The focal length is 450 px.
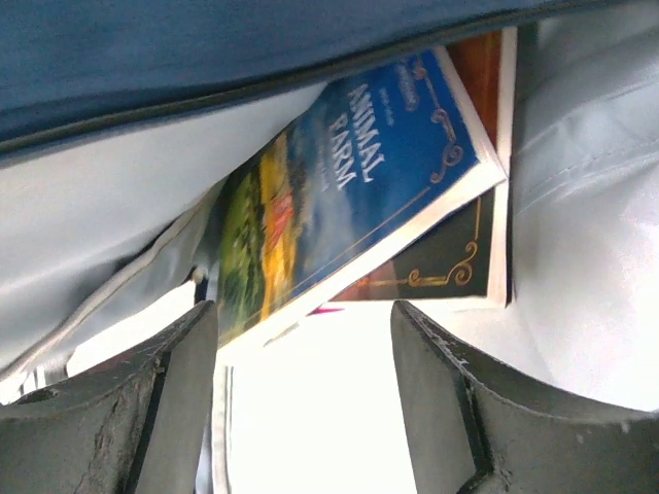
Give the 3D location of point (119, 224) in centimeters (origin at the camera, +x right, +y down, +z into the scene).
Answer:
(-9.3, -1.0, 19.4)

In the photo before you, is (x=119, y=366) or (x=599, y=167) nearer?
(x=119, y=366)

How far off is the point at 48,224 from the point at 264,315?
5.41 inches

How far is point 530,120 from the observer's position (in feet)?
0.708

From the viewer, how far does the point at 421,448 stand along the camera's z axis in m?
0.111

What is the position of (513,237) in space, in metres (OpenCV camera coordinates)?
(0.087, -0.005, 0.213)

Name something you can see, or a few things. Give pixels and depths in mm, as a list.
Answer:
- darker book [438,256]: 203 mm

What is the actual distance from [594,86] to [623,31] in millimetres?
26

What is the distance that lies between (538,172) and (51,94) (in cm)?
19.5

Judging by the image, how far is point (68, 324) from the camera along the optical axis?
0.207m

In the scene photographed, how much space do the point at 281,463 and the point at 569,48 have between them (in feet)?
0.910

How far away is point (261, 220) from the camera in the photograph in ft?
0.963

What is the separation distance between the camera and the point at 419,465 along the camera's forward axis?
0.112 metres

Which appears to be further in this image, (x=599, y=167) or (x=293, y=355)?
(x=293, y=355)

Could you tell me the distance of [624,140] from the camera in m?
0.188

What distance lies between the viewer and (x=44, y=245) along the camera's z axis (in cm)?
16.1

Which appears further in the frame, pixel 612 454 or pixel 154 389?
pixel 154 389

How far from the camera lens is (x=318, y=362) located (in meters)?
0.290
